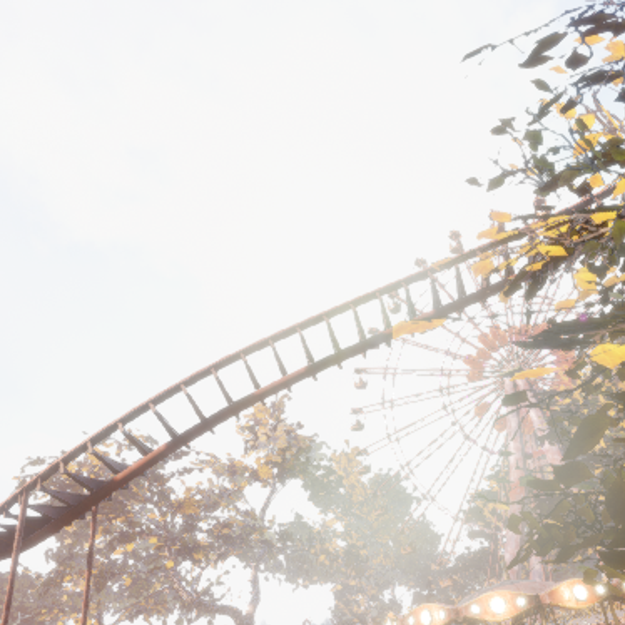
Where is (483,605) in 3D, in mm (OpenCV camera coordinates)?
(4273, 7287, 12302)

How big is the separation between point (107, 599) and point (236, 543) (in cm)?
2305

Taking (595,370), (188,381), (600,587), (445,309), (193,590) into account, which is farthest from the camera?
(193,590)

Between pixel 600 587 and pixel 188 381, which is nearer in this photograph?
pixel 600 587

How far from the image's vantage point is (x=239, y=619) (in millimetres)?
58185

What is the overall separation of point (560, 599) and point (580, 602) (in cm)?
52

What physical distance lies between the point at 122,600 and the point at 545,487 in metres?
80.7

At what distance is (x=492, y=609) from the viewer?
12149mm

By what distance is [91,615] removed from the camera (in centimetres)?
7961

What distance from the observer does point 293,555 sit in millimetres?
69621

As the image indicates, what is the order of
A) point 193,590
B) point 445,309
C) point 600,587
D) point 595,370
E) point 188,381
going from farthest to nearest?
point 193,590 → point 445,309 → point 188,381 → point 600,587 → point 595,370

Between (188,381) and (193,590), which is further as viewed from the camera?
(193,590)

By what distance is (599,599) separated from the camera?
39.1 ft

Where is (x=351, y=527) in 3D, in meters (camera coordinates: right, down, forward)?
(6.02, 31.36, 75.05)

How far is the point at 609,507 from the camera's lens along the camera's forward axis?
6.19 ft

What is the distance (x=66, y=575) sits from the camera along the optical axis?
51917 mm

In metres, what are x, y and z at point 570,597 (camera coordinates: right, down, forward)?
(6.32, 6.96, 11.89)

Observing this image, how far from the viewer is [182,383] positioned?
51.1 feet

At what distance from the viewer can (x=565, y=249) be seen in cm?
389

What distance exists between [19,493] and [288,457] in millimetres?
59001

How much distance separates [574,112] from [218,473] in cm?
6106

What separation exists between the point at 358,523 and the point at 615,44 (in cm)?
8073

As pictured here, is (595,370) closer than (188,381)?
Yes
